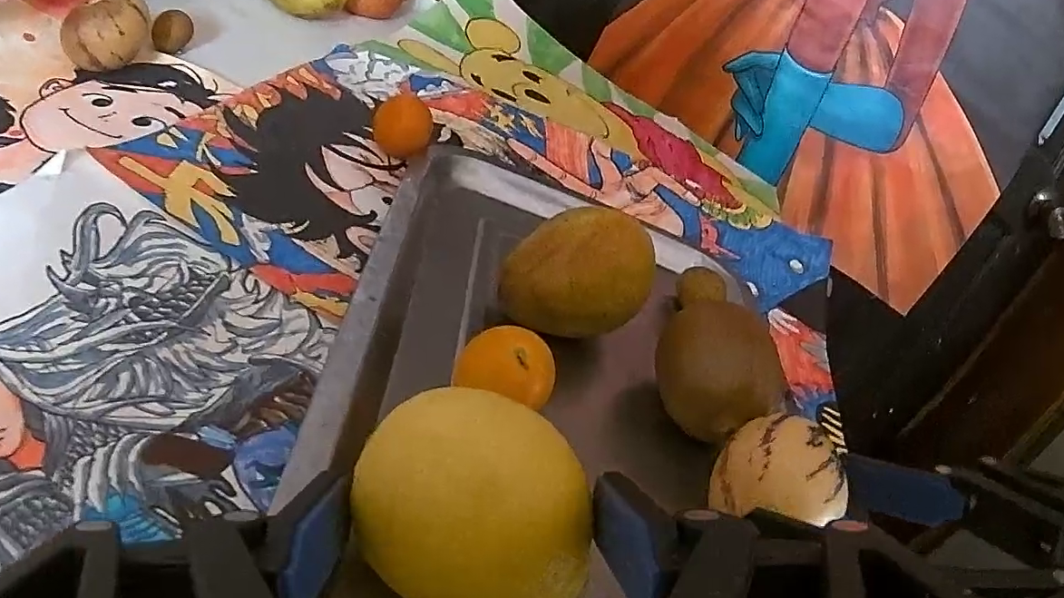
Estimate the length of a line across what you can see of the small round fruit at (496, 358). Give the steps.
True span ~ 3.0 cm
Edge pixels: (463, 348), (554, 376)
Span in the image = sqrt((554 - 463)**2 + (376 - 348)**2) = 95 px
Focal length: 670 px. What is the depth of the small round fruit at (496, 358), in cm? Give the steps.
Distance = focal length * true span / span in the image = 670 * 3.0 / 95 = 21.2 cm
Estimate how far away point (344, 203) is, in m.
0.29
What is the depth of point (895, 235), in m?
0.79
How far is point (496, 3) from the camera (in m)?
0.59
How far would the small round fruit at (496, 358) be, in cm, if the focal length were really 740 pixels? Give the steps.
Distance = focal length * true span / span in the image = 740 * 3.0 / 95 = 23.4 cm
